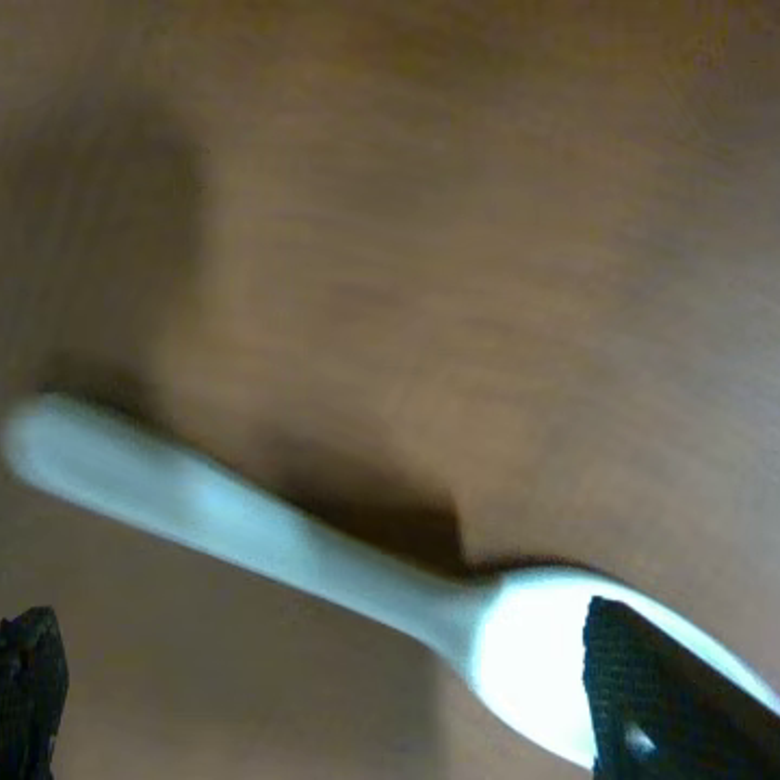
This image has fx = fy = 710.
(1) is the spoon more right than the gripper fingers
Answer yes or no.
Solution: yes
(2) Distance the end effector must still advance to draw even with the spoon?
Solution: around 1.0 inches
